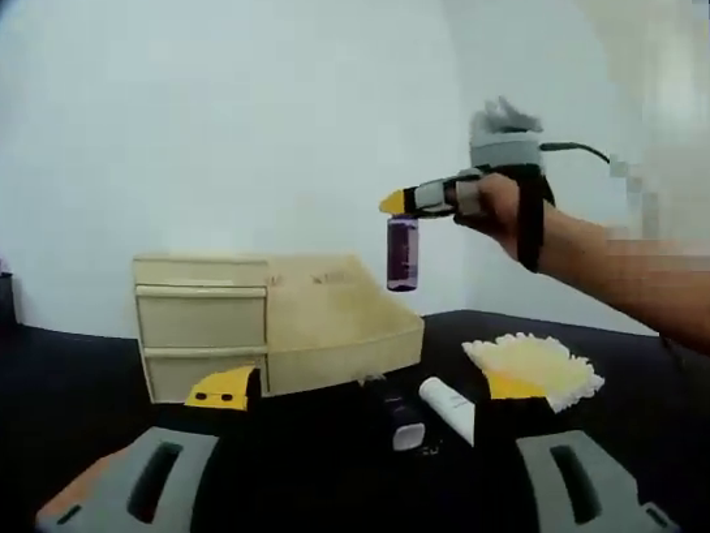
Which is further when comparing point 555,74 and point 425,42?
point 425,42

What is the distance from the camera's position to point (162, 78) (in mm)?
310

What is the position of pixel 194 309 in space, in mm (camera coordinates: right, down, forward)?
(-146, 41, 220)

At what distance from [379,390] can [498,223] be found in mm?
190

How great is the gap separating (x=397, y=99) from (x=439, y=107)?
0.525 feet

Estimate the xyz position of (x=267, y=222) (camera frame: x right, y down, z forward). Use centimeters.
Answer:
(-15.1, -7.5, 45.7)

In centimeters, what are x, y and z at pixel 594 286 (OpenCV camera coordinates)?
(19.1, 2.0, 15.8)

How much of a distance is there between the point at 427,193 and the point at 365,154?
35.0 centimetres

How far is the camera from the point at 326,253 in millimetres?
510

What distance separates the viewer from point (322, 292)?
1.377 ft

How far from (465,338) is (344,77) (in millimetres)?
602

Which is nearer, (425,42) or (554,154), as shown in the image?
(554,154)

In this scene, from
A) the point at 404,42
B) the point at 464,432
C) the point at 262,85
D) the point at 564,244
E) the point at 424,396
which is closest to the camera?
the point at 564,244

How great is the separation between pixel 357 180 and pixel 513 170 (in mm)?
385

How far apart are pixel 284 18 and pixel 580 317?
3.140 feet

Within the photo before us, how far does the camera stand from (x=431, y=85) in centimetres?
64.3

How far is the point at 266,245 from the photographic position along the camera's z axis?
460mm

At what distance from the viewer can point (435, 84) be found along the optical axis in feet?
2.138

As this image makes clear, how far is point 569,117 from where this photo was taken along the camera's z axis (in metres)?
0.441

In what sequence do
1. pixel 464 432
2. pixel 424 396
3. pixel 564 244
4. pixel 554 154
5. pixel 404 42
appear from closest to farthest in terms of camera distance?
pixel 564 244
pixel 464 432
pixel 424 396
pixel 554 154
pixel 404 42

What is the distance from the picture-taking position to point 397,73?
22.80 inches

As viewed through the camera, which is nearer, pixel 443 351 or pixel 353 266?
pixel 443 351

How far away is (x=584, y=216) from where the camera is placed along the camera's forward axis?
0.460m
